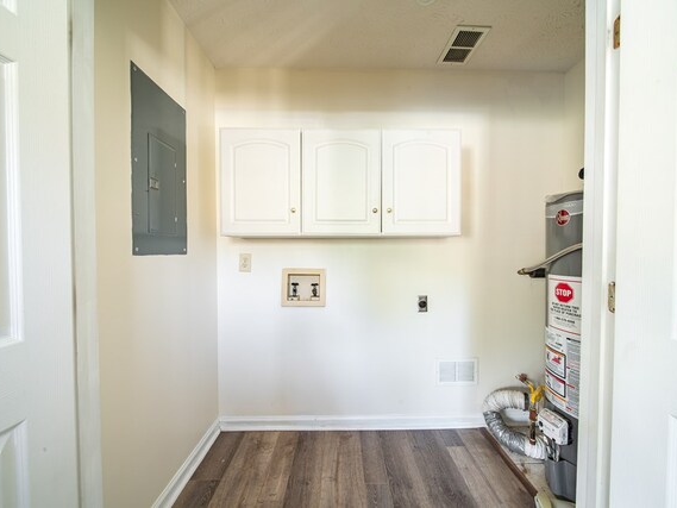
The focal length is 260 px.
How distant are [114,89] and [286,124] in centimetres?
94

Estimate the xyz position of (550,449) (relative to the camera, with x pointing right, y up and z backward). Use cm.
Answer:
(99, -91, -117)

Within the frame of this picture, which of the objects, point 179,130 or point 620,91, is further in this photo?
point 179,130

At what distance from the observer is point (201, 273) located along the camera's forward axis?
161cm

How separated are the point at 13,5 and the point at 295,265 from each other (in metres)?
1.42

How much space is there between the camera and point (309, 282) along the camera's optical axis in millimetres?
1796

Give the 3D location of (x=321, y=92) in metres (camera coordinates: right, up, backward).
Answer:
(-0.11, 1.09, -1.76)

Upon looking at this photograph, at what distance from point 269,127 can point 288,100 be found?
26cm

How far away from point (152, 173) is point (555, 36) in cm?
224

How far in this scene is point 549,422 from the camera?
1.15m

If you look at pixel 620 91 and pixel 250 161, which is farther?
pixel 250 161

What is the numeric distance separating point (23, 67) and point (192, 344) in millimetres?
1308

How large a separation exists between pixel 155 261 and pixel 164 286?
136 mm

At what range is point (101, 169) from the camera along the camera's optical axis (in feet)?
3.12

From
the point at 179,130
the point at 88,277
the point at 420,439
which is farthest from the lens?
the point at 420,439

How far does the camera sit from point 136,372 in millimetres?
1093

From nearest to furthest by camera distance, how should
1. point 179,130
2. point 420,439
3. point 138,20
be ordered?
point 138,20 → point 179,130 → point 420,439

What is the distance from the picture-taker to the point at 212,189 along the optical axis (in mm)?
1749

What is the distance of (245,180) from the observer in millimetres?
1566

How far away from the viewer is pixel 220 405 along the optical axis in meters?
1.80

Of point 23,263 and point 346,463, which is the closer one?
point 23,263

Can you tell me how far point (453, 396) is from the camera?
1751mm

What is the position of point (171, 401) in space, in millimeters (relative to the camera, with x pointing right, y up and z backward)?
(-814, -726, -1320)
